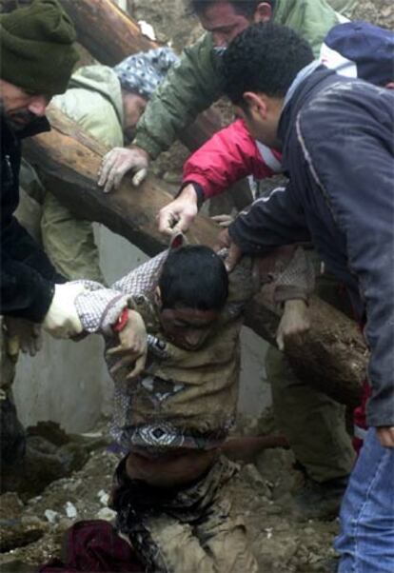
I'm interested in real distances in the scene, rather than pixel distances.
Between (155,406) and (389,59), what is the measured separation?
5.15 feet

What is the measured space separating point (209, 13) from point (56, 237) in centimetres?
124

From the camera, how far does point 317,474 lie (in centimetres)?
1005

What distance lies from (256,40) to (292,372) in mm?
3455

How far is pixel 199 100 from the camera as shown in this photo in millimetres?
9656

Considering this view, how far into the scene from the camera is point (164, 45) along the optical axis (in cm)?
1122

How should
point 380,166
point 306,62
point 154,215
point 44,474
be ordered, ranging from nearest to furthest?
point 380,166, point 306,62, point 154,215, point 44,474

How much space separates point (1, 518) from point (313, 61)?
3920 mm

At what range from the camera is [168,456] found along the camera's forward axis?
296 inches

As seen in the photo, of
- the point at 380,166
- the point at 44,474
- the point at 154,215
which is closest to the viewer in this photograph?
the point at 380,166

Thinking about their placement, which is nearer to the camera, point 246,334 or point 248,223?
point 248,223

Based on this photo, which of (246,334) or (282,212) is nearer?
(282,212)

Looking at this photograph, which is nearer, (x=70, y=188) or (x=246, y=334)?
(x=70, y=188)

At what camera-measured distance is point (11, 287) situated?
6.90 m

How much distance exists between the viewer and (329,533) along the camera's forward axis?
948cm

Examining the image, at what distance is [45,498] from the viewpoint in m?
10.6

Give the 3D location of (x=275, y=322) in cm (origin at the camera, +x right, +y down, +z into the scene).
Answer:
(32, 15, 841)

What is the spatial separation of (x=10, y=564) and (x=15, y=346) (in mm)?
1091

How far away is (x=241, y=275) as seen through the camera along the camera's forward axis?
24.5ft

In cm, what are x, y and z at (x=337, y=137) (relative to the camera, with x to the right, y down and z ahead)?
(39, -41, 562)

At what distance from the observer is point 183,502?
7.71 meters

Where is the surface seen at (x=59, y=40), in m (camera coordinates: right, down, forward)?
(-0.50, -0.89, 7.35)

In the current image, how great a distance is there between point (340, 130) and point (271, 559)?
12.3ft
